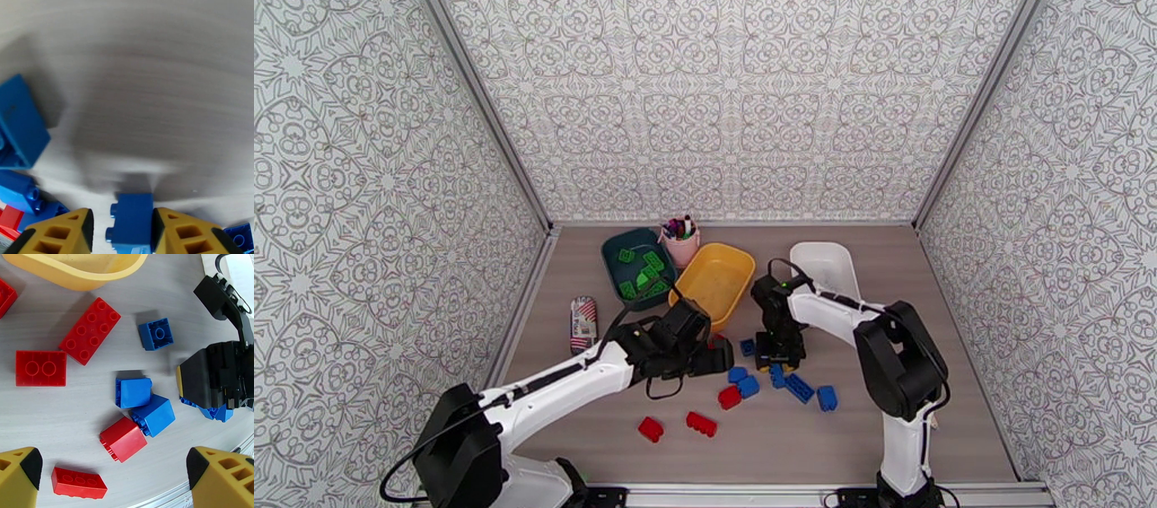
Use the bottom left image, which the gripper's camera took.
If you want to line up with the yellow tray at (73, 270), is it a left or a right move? The lateral correction needed for the yellow tray at (73, 270) is to the left.
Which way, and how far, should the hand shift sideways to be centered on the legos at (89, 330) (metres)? I need to move sideways to line up with the legos at (89, 330), and the move is 0.020 metres to the left.
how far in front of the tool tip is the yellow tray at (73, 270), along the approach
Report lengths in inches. Looking down the gripper's axis, the fingertips are behind the yellow tray at (73, 270) by 2.8 inches.
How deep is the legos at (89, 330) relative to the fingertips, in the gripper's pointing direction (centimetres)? Counting only the direction the gripper points, the legos at (89, 330) is ahead of the jaw tips by 10.8 centimetres.
